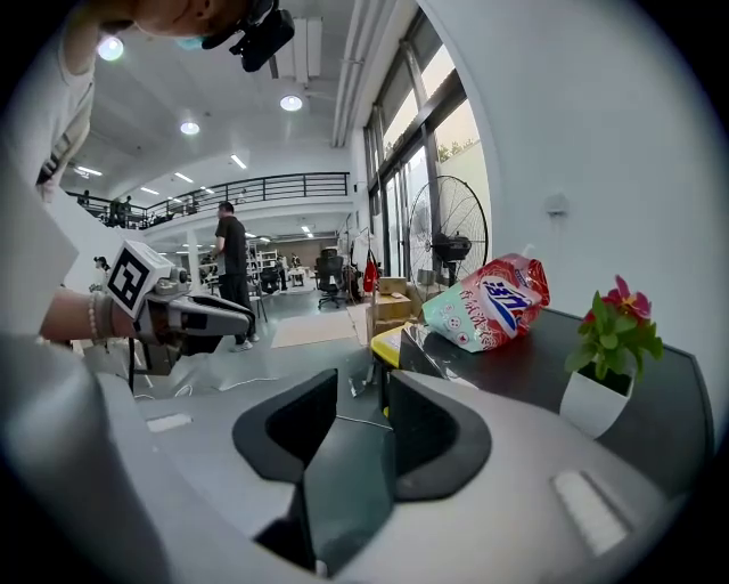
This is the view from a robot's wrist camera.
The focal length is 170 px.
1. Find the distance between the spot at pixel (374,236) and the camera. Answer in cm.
332.4 cm from the camera.
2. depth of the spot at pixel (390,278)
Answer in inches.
About 62.6 in.
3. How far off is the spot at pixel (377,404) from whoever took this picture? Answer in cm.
Around 106.5 cm.
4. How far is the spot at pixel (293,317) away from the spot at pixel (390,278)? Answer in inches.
Roughly 77.3 in in a straight line.
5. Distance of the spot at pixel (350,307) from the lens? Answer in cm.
Its depth is about 316.5 cm.
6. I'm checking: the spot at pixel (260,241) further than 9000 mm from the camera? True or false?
false
